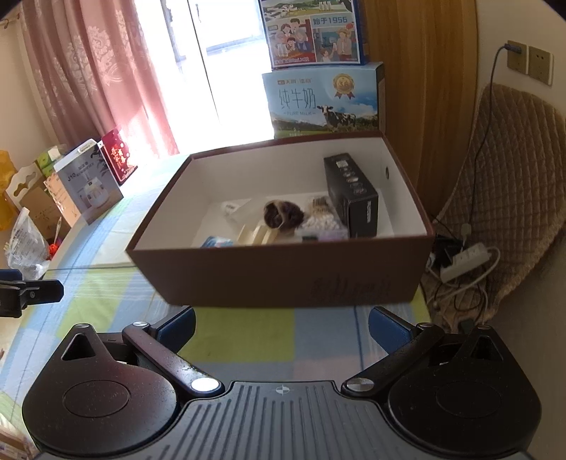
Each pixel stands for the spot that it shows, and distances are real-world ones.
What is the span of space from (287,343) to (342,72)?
510mm

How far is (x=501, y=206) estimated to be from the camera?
51.2cm

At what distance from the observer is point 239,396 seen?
5.3cm

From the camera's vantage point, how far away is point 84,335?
0.069m

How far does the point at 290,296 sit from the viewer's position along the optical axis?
30.1 centimetres

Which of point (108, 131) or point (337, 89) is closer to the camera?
point (337, 89)

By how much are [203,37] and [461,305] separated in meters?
1.873

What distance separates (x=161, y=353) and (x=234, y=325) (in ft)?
0.859

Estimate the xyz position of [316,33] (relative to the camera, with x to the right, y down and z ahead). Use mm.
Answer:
(76, -459, 432)

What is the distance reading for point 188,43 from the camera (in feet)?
3.989

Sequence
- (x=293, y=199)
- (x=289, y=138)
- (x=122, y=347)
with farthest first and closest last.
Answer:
1. (x=293, y=199)
2. (x=289, y=138)
3. (x=122, y=347)

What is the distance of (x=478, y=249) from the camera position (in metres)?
0.559

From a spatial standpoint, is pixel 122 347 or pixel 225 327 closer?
pixel 122 347

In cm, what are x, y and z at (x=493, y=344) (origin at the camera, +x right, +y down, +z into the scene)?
(7.3, 3.4, 6.4)

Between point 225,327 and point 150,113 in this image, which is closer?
point 225,327

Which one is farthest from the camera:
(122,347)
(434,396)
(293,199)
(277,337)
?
(293,199)

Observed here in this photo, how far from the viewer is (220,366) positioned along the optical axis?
28.2 cm

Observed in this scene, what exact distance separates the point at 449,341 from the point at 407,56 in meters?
0.770

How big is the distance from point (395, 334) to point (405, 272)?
0.172 metres

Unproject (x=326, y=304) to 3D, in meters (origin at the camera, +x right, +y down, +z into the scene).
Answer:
(0.055, 0.071, 0.309)

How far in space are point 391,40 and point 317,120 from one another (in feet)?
1.107

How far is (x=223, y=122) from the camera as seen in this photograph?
1642mm

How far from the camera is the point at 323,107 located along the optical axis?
0.528 metres
